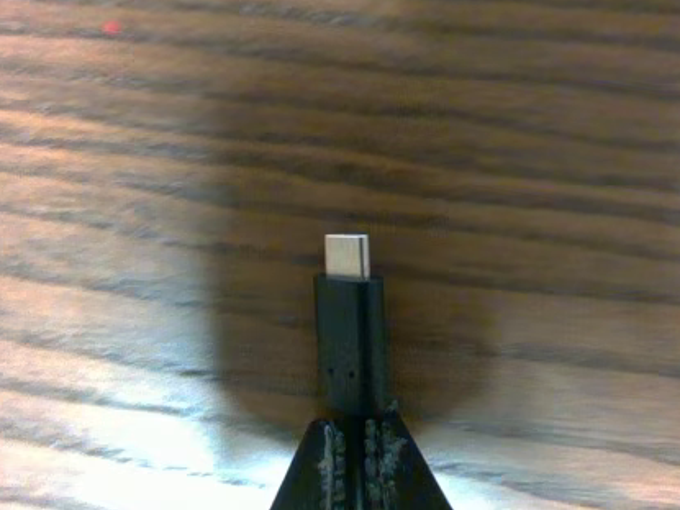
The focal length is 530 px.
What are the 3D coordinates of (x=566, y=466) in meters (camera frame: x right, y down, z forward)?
(0.041, 0.038, 0.095)

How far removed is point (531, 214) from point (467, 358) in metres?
0.027

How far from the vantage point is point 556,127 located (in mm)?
84

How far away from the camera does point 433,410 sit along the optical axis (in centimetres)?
9.4

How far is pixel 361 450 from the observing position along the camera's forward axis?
0.090m

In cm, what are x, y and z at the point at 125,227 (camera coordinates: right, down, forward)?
(-3.7, -0.5, 9.0)

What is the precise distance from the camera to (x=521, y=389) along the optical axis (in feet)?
0.303

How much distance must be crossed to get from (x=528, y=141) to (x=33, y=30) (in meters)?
0.081

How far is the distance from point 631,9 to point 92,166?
0.088 m

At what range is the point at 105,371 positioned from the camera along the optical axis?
0.097 meters

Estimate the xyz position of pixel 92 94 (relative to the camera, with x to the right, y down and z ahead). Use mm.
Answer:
(-40, -26, 86)

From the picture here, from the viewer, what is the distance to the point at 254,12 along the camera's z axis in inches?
3.25

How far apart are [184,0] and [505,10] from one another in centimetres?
4.9

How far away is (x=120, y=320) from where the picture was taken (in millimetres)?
94

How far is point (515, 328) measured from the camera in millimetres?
90

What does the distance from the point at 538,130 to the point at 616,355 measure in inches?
1.60

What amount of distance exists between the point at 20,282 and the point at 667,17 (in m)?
0.114

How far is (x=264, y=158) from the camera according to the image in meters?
0.087
